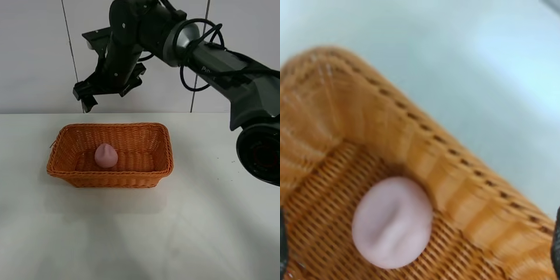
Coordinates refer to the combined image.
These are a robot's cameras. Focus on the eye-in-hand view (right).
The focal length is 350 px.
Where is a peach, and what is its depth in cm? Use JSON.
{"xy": [392, 222], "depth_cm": 27.4}
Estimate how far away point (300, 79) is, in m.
0.240
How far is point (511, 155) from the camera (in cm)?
32.1
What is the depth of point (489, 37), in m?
0.341
